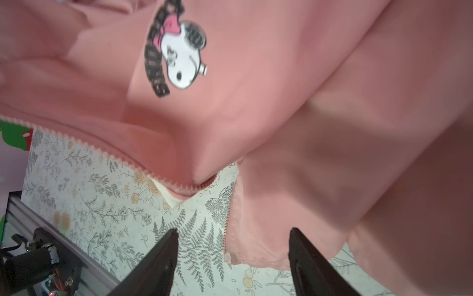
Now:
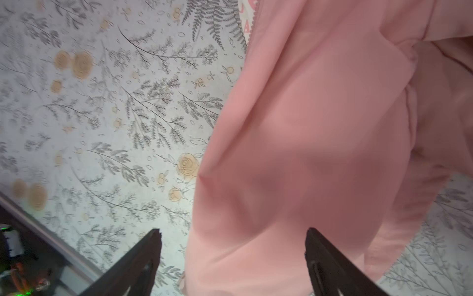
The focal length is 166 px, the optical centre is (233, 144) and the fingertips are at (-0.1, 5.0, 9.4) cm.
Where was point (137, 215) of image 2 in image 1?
[116, 219]
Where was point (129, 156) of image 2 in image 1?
[108, 178]
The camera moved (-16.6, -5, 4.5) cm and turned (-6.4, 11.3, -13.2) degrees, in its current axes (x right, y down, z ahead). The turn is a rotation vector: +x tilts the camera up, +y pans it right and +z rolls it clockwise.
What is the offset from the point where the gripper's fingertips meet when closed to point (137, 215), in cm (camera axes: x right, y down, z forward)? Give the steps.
Same point in image 1: (116, 219)
Lens distortion: small
With the camera's turn undone = (116, 219) rotated by (6.4, -11.3, 13.2) degrees = (49, 173)
Disparity in x = 49 - 137 = -88 px
Pixels from centre = 49 - 233 = -184 px
Depth = (focal length * move right - pixels from centre * move ahead) / disparity = (166 * (-16.6) - (-184) * 4.5) / (-88) = (-2755.6 - (-828)) / (-88) = -1927.6 / (-88) = 21.9 cm
Right of the camera: about -12.7 cm
Down from the camera: about 8.7 cm
Offset = (right, down, depth) - fingertips = (-12.7, 8.7, 21.9) - (-0.1, 5.0, 9.4) = (-12.6, 3.7, 12.5) cm
Would the fingertips close on that exact spot? no
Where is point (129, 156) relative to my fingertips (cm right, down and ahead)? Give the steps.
Same point in image 1: (108, 178)
Lens distortion: small
With the camera's turn undone = (108, 178) rotated by (6.4, -11.3, 13.2) degrees = (45, 125)
Disparity in x = 45 - 129 = -84 px
Pixels from centre = 45 - 233 = -188 px
Depth = (focal length * move right - pixels from centre * move ahead) / disparity = (166 * (-16.6) - (-188) * 4.5) / (-84) = (-2755.6 - (-846)) / (-84) = -1909.6 / (-84) = 22.7 cm
Right of the camera: about -14.3 cm
Down from the camera: about 1.5 cm
Offset = (right, down, depth) - fingertips = (-14.3, 1.5, 22.7) - (-0.1, 5.0, 9.4) = (-14.2, -3.5, 13.3) cm
Would the fingertips close on that exact spot? no
